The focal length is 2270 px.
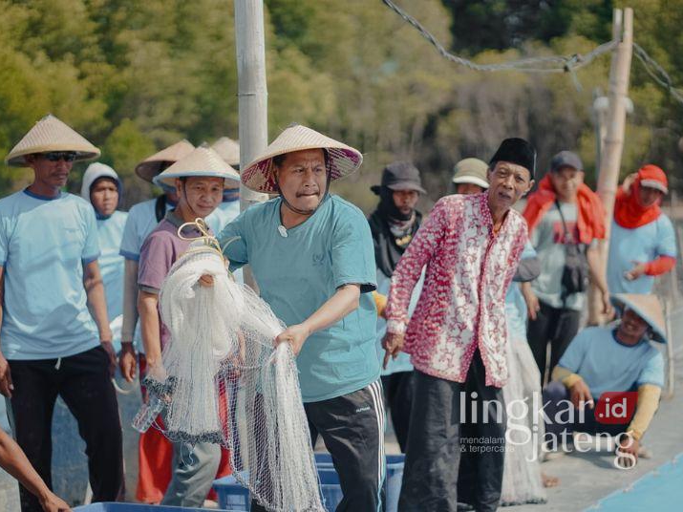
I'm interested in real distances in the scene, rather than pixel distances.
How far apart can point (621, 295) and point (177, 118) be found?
22.3 m

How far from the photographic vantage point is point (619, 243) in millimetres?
16721

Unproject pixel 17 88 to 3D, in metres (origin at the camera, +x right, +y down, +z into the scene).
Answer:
(-3.78, -1.96, 26.56)

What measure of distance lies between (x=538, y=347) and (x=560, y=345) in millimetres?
148

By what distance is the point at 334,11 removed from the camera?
47.3 metres

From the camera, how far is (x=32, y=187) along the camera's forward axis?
10.2m

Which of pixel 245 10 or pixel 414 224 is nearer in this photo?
pixel 245 10

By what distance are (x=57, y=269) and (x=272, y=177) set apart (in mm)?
2045

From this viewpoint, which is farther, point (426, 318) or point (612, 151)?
point (612, 151)

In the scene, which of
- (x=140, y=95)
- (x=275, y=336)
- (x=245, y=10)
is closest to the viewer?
(x=275, y=336)

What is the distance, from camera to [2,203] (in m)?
9.97

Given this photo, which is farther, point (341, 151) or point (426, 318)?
point (426, 318)

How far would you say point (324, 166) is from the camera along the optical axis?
26.7 ft

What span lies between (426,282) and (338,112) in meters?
43.0

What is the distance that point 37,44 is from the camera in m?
26.4

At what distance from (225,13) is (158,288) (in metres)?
25.9

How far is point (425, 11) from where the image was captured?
5860 centimetres

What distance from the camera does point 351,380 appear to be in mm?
7934

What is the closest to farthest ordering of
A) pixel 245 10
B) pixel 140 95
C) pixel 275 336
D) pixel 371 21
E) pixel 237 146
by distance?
1. pixel 275 336
2. pixel 245 10
3. pixel 237 146
4. pixel 140 95
5. pixel 371 21

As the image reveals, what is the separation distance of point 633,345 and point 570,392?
506 millimetres

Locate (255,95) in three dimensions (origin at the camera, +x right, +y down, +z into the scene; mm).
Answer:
(-374, -700, 9890)

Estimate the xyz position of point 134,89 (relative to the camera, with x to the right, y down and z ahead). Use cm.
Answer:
(-293, -236, 3215)

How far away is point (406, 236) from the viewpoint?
12610 millimetres
